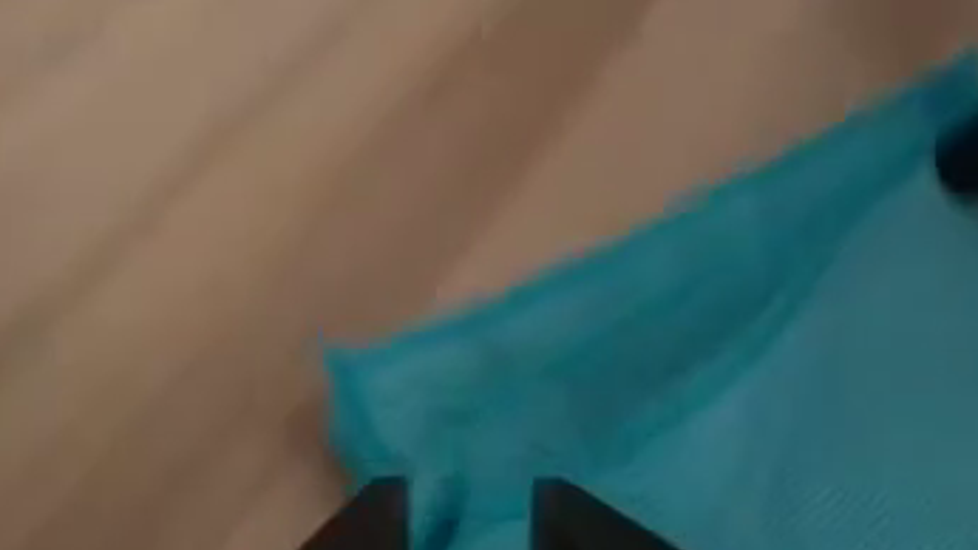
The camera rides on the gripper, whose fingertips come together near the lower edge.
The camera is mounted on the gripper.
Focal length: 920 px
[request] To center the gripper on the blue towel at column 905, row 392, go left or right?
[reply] Right.
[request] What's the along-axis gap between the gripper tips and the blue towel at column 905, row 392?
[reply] 0.087 m.
